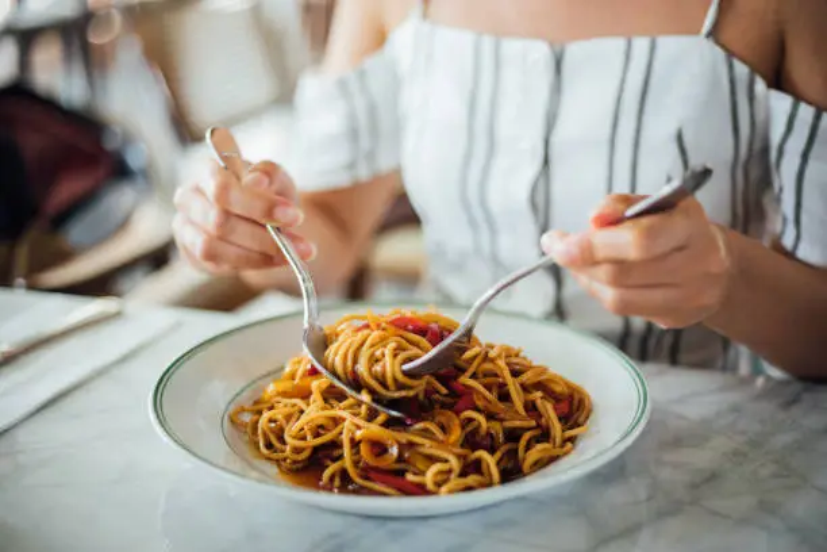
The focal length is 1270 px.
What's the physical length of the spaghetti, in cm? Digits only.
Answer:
19.4
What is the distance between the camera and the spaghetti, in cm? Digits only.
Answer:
68.6
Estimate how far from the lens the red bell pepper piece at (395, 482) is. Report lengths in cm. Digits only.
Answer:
64.1
